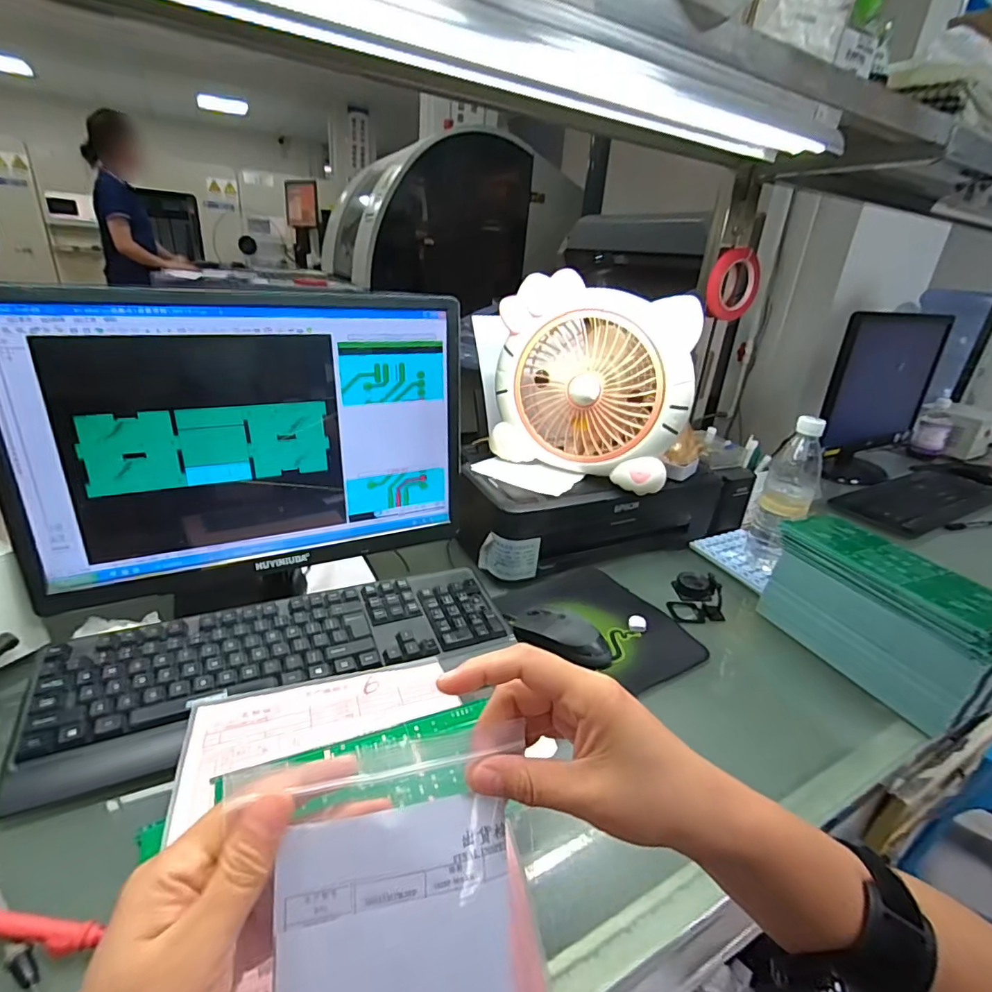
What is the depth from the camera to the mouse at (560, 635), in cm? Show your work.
Opposite edges: (509, 619), (612, 661)
True size parallel to the image plane ≈ 12.5 cm
Apparent size = sqrt((612 - 509)^2 + (661 - 619)^2) = 111 px
Focal length ≈ 520 px
Distance from the camera = focal length * true size / apparent size = 520 * 12.5 / 111 = 58.6 cm
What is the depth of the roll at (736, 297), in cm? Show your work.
Opposite edges: (744, 246), (723, 321)
True size parallel to the image plane ≈ 13.6 cm
Apparent size = sqrt((744 - 723)^2 + (321 - 246)^2) = 78 px
Distance from the camera = focal length * true size / apparent size = 520 * 13.6 / 78 = 90.7 cm
